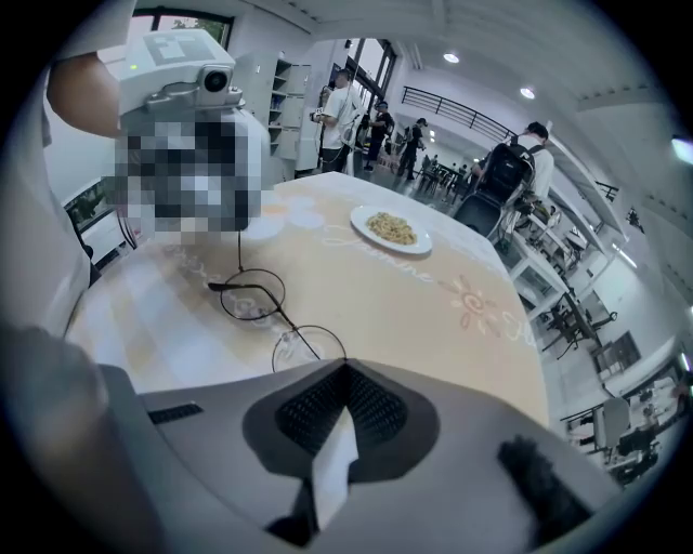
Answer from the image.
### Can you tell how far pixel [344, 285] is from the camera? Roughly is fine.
172 millimetres

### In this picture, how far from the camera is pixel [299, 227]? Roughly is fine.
229 millimetres

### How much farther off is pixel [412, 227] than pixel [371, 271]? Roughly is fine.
90 millimetres

